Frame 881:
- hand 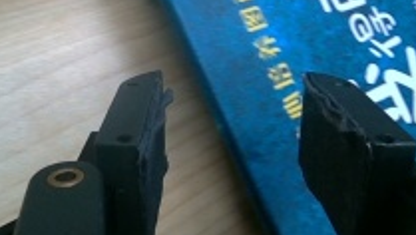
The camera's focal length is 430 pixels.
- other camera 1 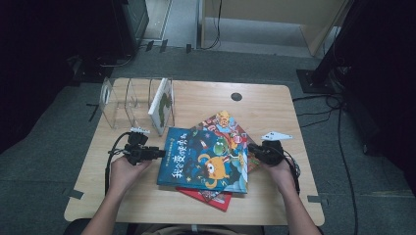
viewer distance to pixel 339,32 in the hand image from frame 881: 14.1 centimeters
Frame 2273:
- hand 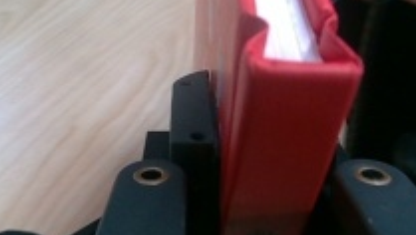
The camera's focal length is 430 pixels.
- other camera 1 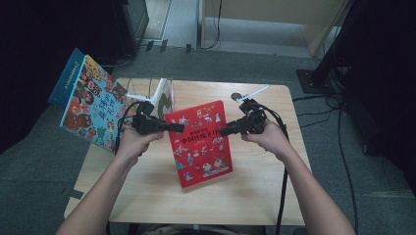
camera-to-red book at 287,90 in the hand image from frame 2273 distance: 5.8 centimeters
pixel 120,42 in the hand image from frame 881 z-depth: 14.0 centimeters
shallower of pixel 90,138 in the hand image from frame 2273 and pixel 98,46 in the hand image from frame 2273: pixel 90,138 in the hand image from frame 2273
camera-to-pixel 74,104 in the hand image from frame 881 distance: 12.9 centimeters
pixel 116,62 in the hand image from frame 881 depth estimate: 13.8 centimeters
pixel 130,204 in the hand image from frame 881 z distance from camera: 7.6 centimeters
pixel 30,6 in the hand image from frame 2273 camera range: 33.5 centimeters
